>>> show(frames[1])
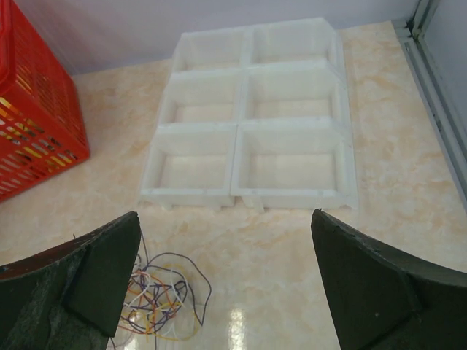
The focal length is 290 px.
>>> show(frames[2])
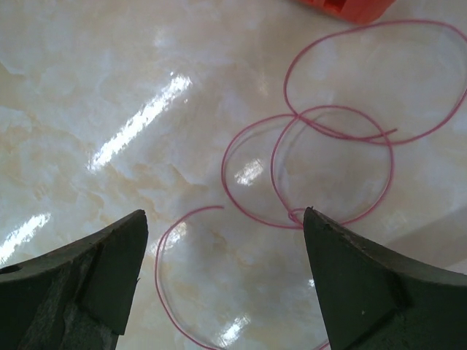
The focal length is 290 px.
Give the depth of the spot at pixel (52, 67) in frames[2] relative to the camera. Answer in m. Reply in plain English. By my estimate, the spot at pixel (52, 67) in frames[2] is 0.19 meters from the camera.
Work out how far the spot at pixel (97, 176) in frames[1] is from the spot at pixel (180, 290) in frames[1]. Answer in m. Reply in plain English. From the spot at pixel (97, 176) in frames[1] to the spot at pixel (180, 290) in frames[1] it is 0.29 meters.
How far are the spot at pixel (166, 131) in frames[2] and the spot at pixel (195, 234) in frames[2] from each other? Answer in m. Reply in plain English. Measured in 3D, the distance from the spot at pixel (166, 131) in frames[2] to the spot at pixel (195, 234) in frames[2] is 0.07 meters.
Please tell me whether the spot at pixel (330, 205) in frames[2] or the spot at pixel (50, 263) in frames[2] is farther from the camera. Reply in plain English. Between the spot at pixel (330, 205) in frames[2] and the spot at pixel (50, 263) in frames[2], the more distant from the lens is the spot at pixel (330, 205) in frames[2].
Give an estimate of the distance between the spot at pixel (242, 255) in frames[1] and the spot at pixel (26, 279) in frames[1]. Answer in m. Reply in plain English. From the spot at pixel (242, 255) in frames[1] to the spot at pixel (26, 279) in frames[1] it is 0.40 meters.
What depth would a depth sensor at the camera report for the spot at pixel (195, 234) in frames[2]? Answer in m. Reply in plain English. The estimated depth of the spot at pixel (195, 234) in frames[2] from the camera is 0.18 meters.
